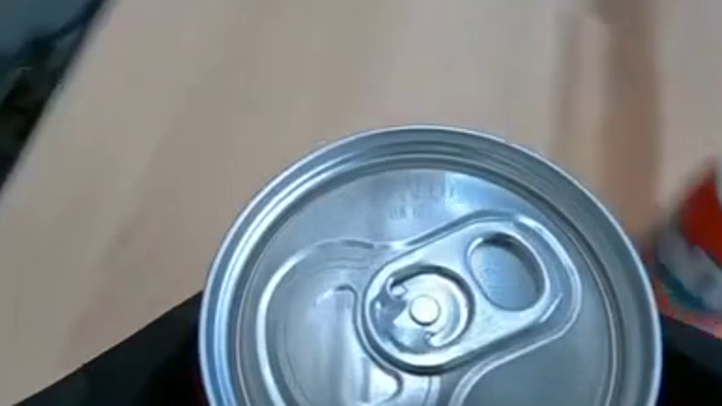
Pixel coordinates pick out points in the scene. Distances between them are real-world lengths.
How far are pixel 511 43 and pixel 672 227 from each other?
11.5 centimetres

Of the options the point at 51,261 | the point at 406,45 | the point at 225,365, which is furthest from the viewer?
the point at 406,45

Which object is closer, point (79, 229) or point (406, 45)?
point (79, 229)

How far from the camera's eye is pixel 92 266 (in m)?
0.210

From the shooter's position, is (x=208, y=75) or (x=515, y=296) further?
(x=208, y=75)

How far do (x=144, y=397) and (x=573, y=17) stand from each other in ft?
1.545

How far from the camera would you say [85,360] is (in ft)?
0.635

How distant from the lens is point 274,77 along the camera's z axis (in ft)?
0.819

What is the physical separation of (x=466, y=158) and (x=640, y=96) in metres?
0.400

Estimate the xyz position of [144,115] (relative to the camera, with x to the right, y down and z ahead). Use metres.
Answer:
(-0.086, -0.035, 0.241)

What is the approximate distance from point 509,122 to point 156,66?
0.480 feet

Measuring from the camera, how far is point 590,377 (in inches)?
2.78

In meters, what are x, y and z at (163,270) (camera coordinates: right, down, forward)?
(-0.068, 0.023, 0.209)

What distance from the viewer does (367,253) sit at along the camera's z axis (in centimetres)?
7.6

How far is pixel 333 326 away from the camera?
0.234 ft

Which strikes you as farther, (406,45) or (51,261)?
(406,45)

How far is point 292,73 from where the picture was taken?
251mm

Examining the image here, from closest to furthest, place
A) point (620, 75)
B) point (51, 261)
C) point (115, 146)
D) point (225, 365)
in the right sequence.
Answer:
1. point (225, 365)
2. point (51, 261)
3. point (115, 146)
4. point (620, 75)

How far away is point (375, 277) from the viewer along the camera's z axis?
2.90 inches

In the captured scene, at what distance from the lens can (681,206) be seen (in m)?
0.277

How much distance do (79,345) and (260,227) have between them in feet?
0.486

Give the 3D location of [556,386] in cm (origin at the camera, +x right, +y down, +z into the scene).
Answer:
(2.3, 2.1, 6.9)
